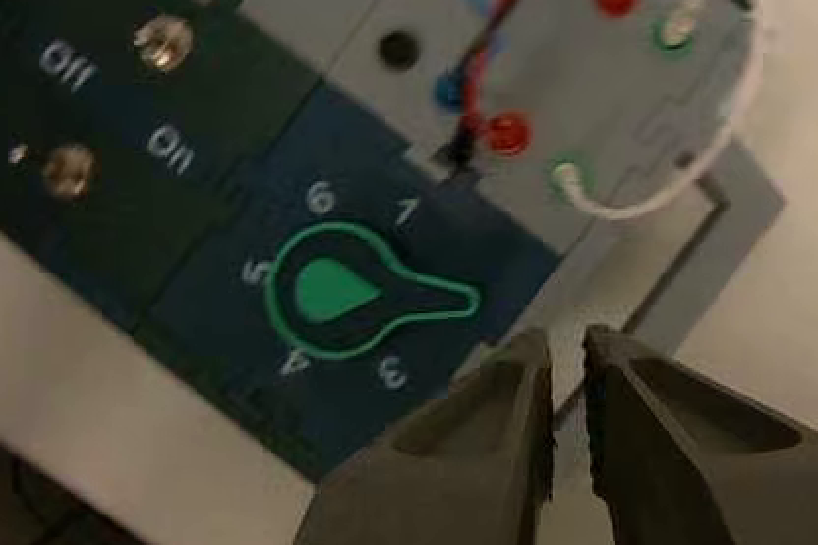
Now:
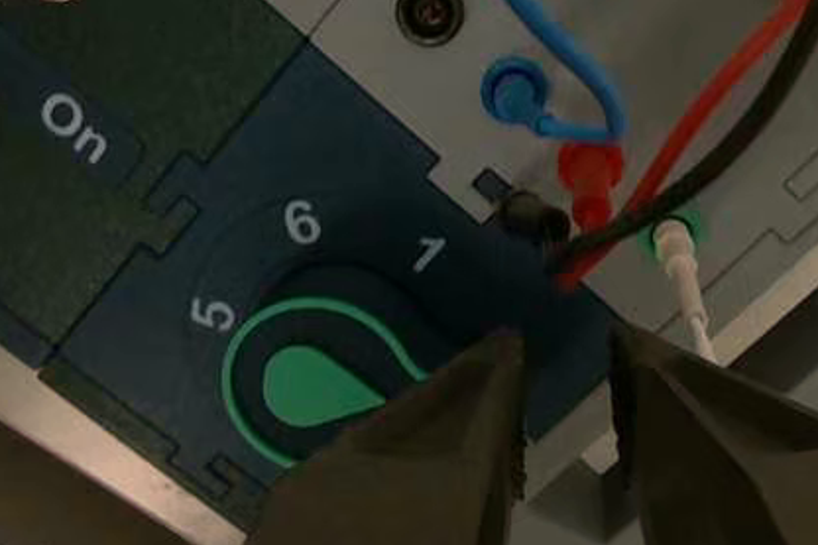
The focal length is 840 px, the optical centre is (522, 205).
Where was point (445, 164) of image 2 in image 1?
[415, 146]
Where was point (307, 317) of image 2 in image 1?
[325, 239]
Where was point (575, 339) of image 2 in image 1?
[512, 263]
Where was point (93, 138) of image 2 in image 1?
[183, 154]
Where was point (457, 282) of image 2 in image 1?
[424, 228]
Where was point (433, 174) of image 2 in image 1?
[408, 154]
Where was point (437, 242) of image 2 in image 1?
[412, 202]
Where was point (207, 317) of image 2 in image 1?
[255, 275]
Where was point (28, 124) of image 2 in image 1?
[139, 150]
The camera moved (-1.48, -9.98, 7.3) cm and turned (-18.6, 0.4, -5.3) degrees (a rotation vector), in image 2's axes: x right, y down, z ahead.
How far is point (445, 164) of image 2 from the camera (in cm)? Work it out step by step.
In image 1: (415, 146)
Lens distortion: small
With the camera's turn undone = (415, 146) rotated by (18.6, -0.4, 5.3) degrees = (420, -156)
Shift in y = -156 − 164 = -320 px
Pixels from centre = -156 − 205 = -361 px
Depth = (focal length × move down − pixels from centre × move ahead) ÷ shift = (840 × (-9.98) − (-361) × 7.3) ÷ (-320) = (-8383.2 − (-2635.3)) ÷ (-320) = -5747.9 ÷ (-320) = 18.0 cm
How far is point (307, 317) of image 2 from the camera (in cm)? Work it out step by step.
In image 1: (325, 239)
Lens distortion: small
With the camera's turn undone = (325, 239) rotated by (18.6, -0.4, 5.3) degrees = (321, -60)
Shift in y = -60 − 317 = -377 px
Pixels from centre = -60 − 205 = -265 px
Depth = (focal length × move down − pixels from centre × move ahead) ÷ shift = (840 × (-9.98) − (-265) × 7.3) ÷ (-377) = (-8383.2 − (-1934.5)) ÷ (-377) = -6448.7 ÷ (-377) = 17.1 cm
